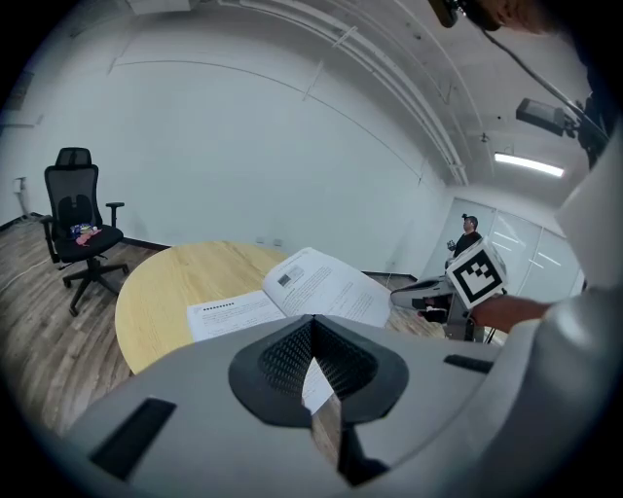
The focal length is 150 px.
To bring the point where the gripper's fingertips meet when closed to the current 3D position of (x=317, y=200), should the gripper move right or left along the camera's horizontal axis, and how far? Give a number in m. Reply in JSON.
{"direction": "right", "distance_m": 0.068}

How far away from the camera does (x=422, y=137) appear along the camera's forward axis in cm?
206.4

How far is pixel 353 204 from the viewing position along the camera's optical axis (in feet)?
6.569

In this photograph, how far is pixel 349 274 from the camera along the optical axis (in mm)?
315

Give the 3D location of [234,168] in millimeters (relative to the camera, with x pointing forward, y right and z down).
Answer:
(1306, -795, -803)

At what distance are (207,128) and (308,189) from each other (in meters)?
1.269

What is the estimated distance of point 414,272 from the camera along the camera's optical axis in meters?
3.451

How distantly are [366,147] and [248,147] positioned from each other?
151.0cm

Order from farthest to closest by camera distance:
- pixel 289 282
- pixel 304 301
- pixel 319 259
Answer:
pixel 319 259
pixel 289 282
pixel 304 301

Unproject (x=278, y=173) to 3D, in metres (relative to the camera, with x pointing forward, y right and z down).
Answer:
(1.494, -0.359, -0.804)

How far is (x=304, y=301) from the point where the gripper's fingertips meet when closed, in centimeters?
18.4

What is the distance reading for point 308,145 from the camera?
147.7 cm

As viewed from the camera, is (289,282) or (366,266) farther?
(366,266)

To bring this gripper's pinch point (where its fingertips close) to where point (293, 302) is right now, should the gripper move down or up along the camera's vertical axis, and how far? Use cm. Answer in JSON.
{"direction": "down", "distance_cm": 6.1}

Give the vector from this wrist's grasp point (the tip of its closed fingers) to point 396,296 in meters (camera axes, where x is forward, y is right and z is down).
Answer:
(0.137, 0.151, 0.039)

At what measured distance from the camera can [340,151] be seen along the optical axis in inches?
64.32

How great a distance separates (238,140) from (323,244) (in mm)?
1640

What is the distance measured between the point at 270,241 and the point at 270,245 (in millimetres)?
52

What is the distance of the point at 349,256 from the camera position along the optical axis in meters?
2.364

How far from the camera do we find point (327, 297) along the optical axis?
283 mm

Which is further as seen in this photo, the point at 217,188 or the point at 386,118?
the point at 386,118

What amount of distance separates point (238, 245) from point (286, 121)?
1533 mm

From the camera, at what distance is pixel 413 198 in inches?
97.07

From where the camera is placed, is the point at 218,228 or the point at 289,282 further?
the point at 218,228

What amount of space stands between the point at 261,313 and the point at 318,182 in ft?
5.589

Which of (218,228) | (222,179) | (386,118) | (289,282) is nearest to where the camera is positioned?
(289,282)

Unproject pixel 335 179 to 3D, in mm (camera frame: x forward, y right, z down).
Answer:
(1758, 299, -857)
